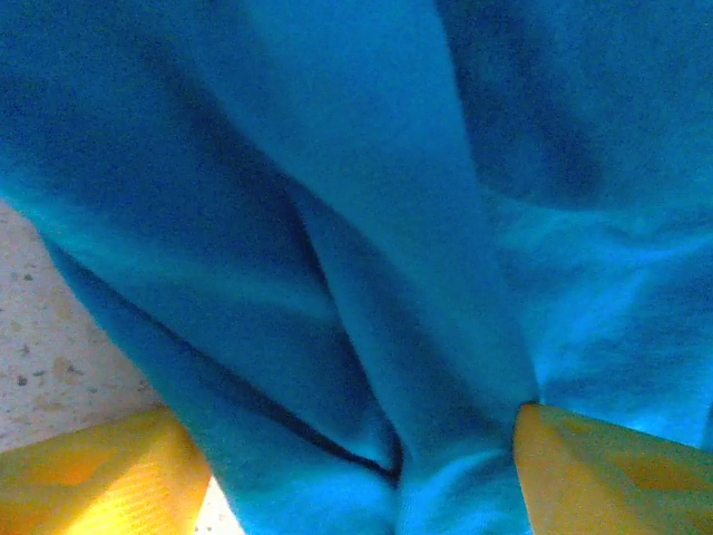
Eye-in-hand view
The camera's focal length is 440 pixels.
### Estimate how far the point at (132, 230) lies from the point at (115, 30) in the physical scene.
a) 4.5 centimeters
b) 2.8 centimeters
b

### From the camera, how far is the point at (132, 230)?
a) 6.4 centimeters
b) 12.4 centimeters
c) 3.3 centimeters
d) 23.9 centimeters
a

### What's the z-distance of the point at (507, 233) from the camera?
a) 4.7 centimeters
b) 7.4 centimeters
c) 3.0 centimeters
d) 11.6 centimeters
b

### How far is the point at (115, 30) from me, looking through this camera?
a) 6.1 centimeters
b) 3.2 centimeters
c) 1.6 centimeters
a

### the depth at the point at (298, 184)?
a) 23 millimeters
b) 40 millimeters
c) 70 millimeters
c

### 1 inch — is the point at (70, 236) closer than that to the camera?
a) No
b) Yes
a

